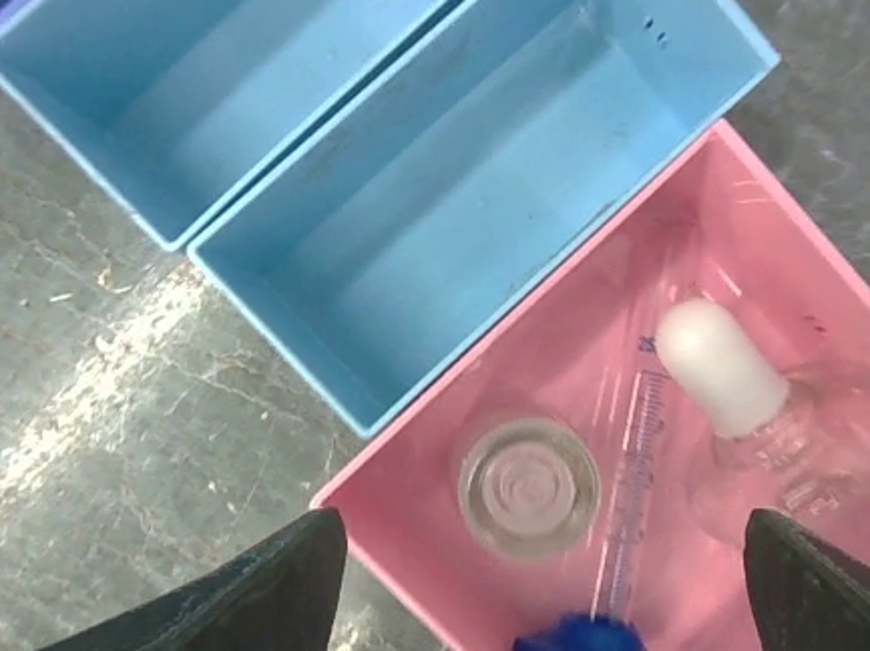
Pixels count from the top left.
Which way should the wrist camera pan, left or right, to bring the white stopper at (x=706, y=348) to the middle of the image? Answer in JSON.
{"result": "right"}
If only the left half of the picture were kept, would the white stopper at (x=706, y=348) be cropped out? Answer in JSON.
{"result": "yes"}
